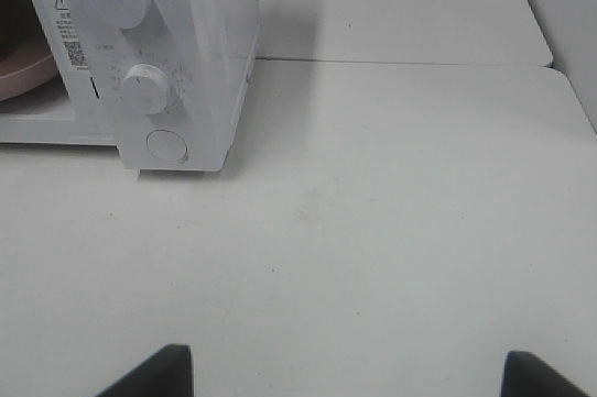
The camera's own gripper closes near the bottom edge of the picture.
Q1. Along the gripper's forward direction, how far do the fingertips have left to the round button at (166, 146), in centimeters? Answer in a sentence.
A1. The approach-axis offset between the TCP and the round button at (166, 146) is 40.6 cm.

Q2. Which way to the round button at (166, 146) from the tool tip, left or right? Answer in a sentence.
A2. The side of the gripper that the round button at (166, 146) is on is the left.

